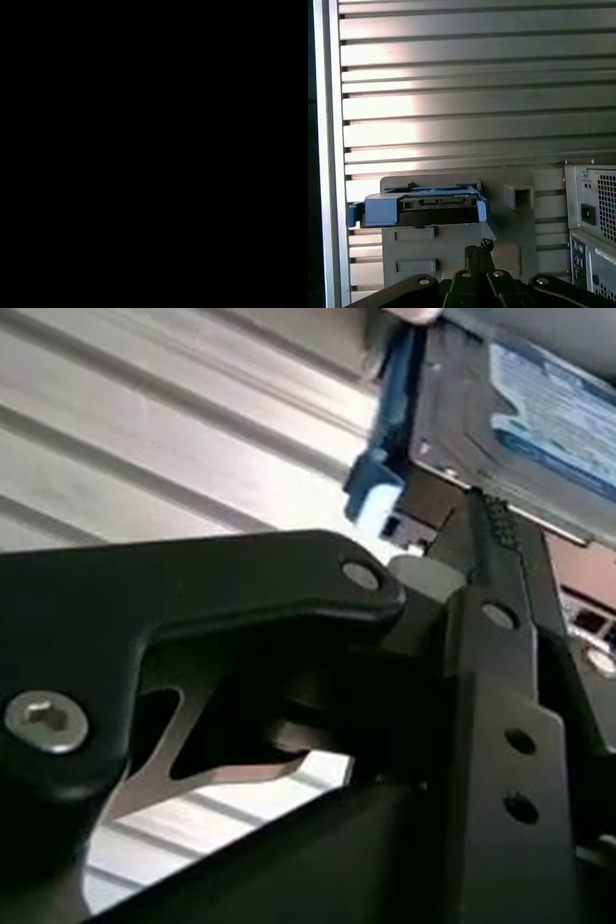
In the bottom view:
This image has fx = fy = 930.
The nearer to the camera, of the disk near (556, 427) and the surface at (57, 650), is the surface at (57, 650).
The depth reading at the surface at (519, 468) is 22 centimeters.
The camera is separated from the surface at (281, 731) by 11 centimeters.
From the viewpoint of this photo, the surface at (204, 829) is 49 centimeters away.
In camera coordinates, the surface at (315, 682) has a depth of 11 centimeters.
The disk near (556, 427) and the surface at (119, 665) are 20 centimeters apart.
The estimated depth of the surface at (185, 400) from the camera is 37 centimeters.
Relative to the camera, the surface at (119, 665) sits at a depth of 9 centimeters.
